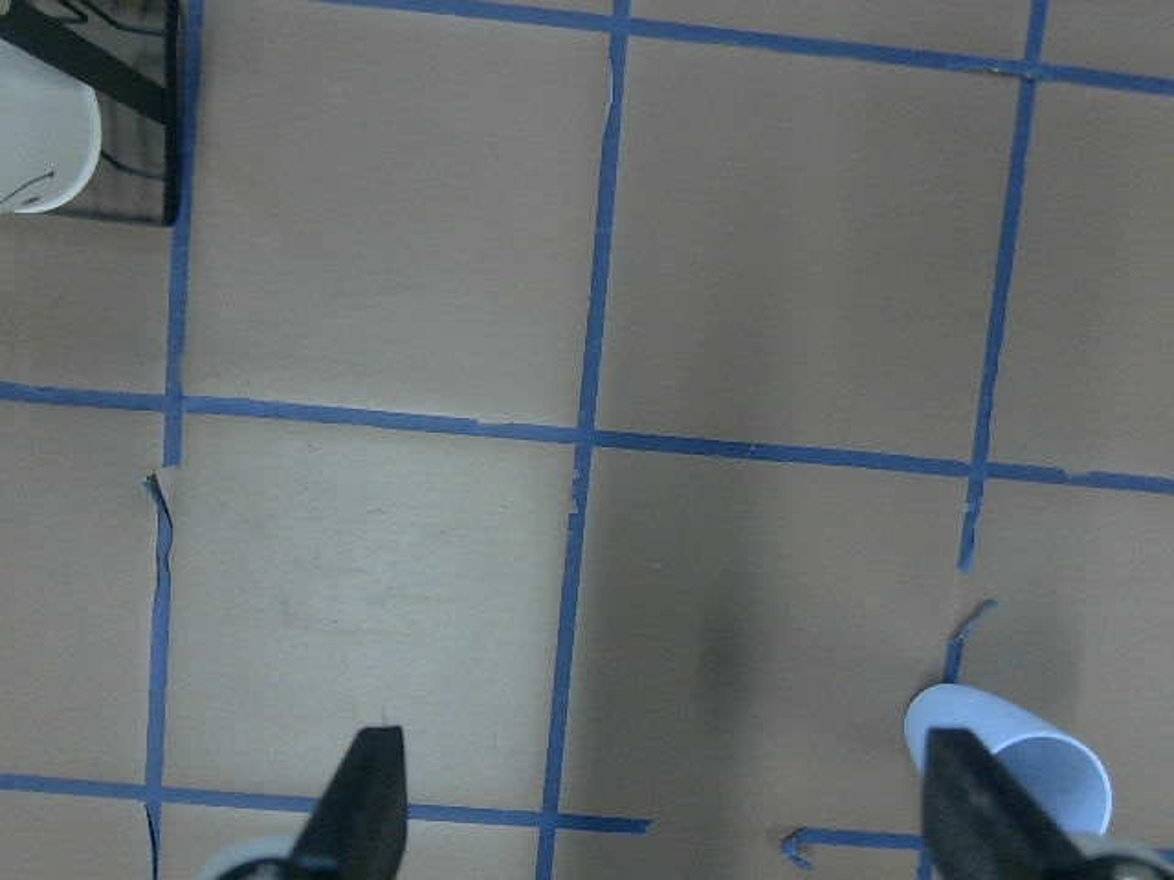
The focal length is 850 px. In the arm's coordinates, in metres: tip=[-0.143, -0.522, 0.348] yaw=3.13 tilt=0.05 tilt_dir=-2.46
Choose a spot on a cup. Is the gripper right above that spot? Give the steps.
Cup: at (1050, 761)
Spot straight below the gripper: (591, 495)
Error right in the picture ~ 0.250 m
Error up in the picture ~ -0.143 m
Picture right, in the arm's axes = (cos(yaw), sin(yaw)) = (cos(3.13), sin(3.13)) = (-1.000, 0.012)
Picture up, in the arm's axes = (-sin(yaw), cos(yaw)) = (-0.012, -1.000)
Move = error right * picture right + error up * picture up = 0.250 * (-1.000, 0.012) + (-0.143) * (-0.012, -1.000) = (-0.248, 0.146) m
New position = tip + move = (-0.143, -0.522) + (-0.248, 0.146) = (-0.391, -0.376) m
Length of the move = sqrt((-0.248)**2 + 0.146**2) = 0.288 m
Lined up (within 0.02 m)? 0.288 >= 0.02, so no
